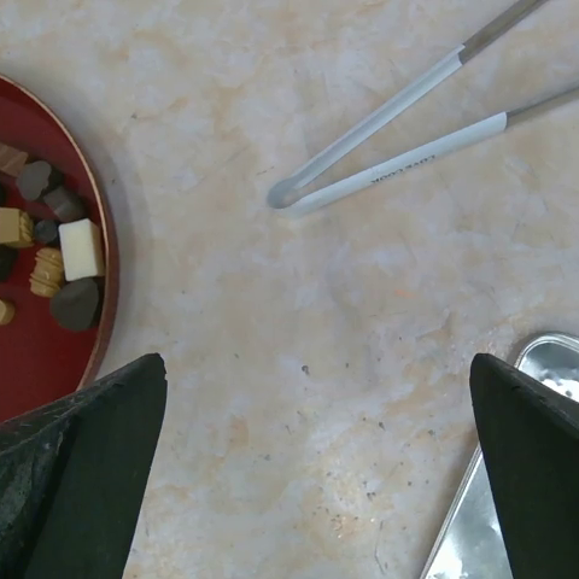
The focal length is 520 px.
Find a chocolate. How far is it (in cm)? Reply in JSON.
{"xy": [77, 302], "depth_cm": 32.1}
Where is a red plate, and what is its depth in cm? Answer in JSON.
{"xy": [24, 362], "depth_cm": 34.1}
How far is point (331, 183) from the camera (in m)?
0.33
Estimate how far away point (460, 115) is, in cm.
32.2
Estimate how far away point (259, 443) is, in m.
0.32
